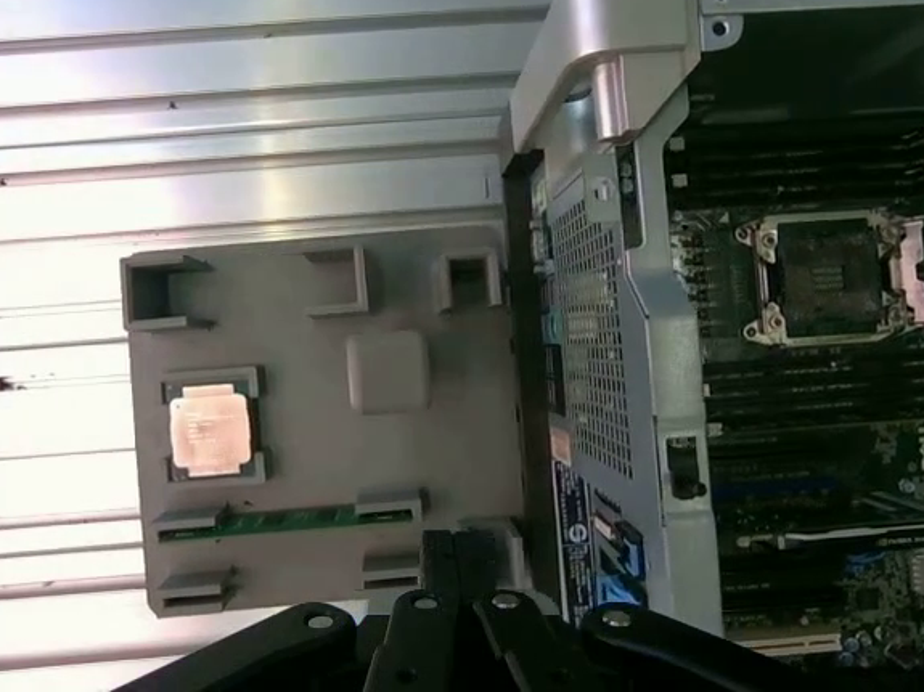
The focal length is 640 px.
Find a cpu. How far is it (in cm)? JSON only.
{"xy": [214, 429], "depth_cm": 34.8}
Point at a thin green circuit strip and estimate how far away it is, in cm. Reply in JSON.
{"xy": [290, 519], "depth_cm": 34.9}
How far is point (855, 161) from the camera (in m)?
0.364
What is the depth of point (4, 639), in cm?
36.2
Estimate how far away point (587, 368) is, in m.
0.280
